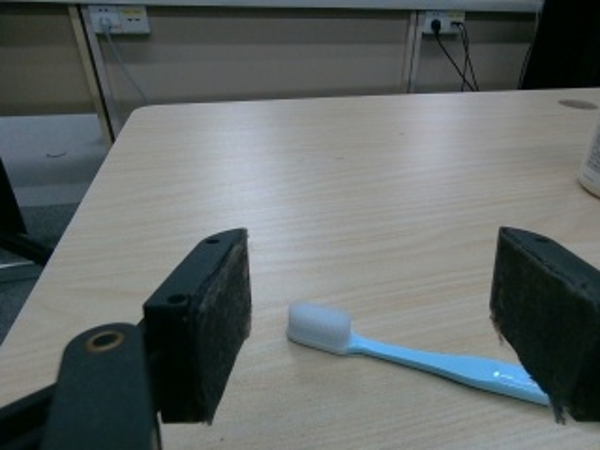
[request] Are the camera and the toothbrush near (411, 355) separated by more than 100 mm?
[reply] yep
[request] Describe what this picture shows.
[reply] A light blue toothbrush lies on a pale wood-grain table between the two dark jaws of a gripper, with wall sockets and cables in the background.
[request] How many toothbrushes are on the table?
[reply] Just one.
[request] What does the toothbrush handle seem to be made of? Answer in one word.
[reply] Plastic
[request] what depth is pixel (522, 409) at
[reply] The distance between the lens and pixel (522, 409) is 134 mm.
